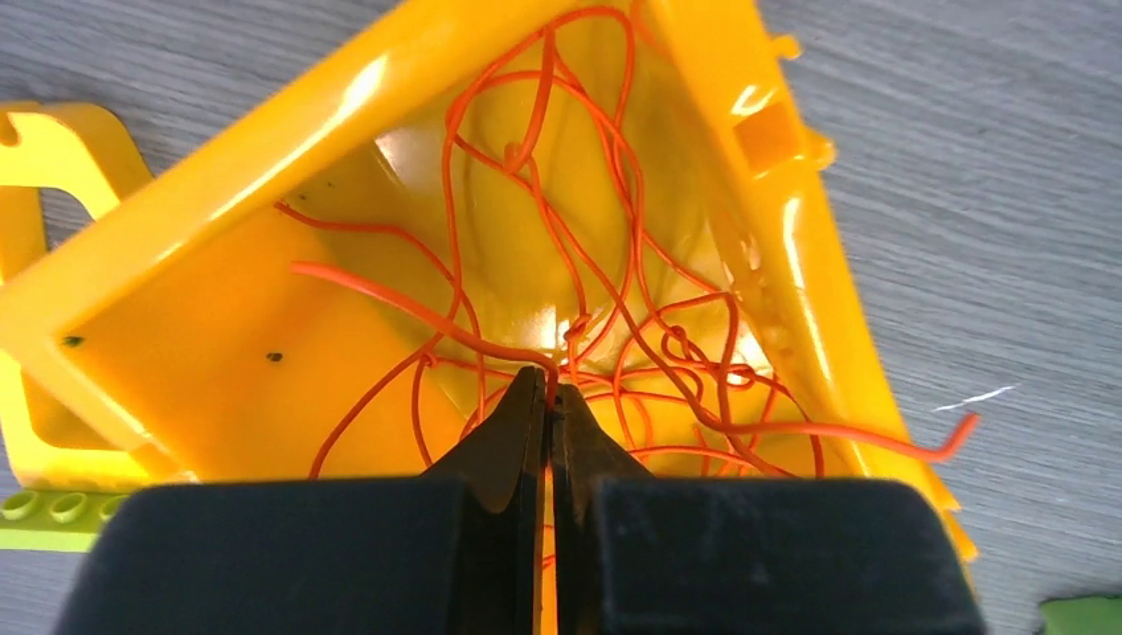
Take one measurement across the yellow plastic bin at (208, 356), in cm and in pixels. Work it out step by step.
True span ≈ 11.1 cm
Edges: (40, 260), (827, 209)
Apparent span = √((827 − 40)² + (260 − 209)²) = 789 px
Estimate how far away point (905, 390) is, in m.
0.179
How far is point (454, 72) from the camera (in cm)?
7.0
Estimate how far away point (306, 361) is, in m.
0.133
